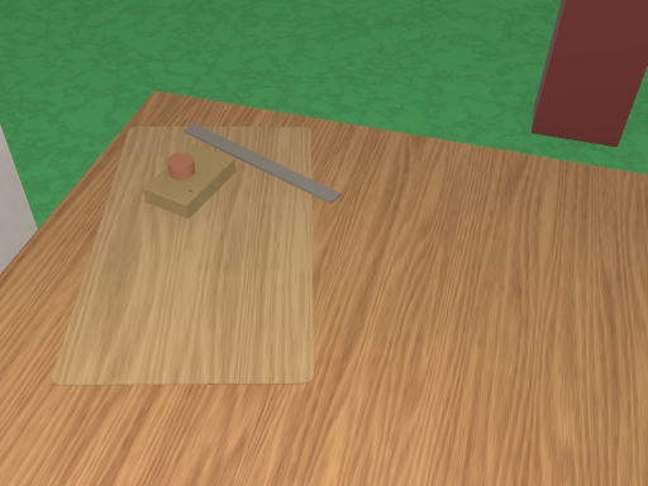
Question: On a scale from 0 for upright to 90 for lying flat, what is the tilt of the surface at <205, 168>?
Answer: 90°

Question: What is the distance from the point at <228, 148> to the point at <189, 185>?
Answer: 12.2cm

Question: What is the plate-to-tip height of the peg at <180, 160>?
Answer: 2.1cm

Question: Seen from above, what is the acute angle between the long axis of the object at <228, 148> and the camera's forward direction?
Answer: 55°

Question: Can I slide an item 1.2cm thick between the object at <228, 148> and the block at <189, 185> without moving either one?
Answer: Yes

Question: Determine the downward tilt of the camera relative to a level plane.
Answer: 44°

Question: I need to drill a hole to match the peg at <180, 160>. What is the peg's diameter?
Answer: 3.6cm

